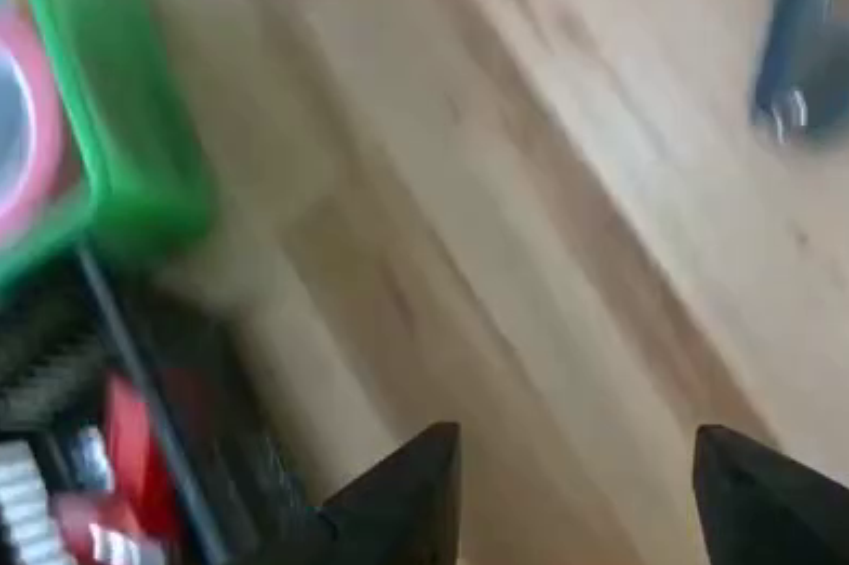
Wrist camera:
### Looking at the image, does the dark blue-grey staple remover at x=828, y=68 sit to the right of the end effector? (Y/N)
Y

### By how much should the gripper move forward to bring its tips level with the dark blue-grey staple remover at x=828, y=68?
6.5 cm

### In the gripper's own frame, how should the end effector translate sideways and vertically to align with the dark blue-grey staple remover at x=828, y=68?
5.6 cm right and 6.1 cm up

